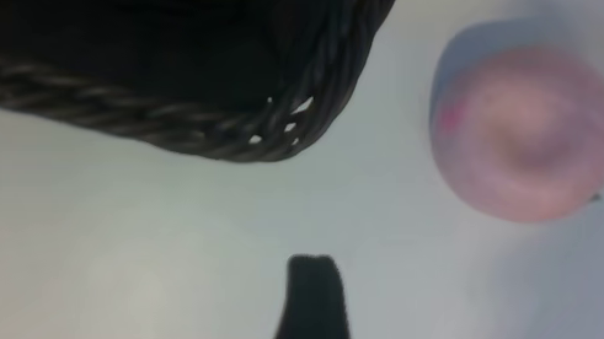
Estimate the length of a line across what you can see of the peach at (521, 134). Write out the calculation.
Real size ≈ 5.5 cm
Opposite edges: (521, 48), (521, 221)
Size in pixels = 221 - 48 = 173 px
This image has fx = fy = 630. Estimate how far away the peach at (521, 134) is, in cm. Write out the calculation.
Depth = focal length * real size / size in pixels = 630 * 5.5 / 173 = 20.0 cm
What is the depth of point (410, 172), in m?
0.217
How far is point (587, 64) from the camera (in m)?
0.209
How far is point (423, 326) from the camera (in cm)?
21.7
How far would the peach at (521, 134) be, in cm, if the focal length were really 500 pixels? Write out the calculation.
Depth = focal length * real size / size in pixels = 500 * 5.5 / 173 = 15.9 cm
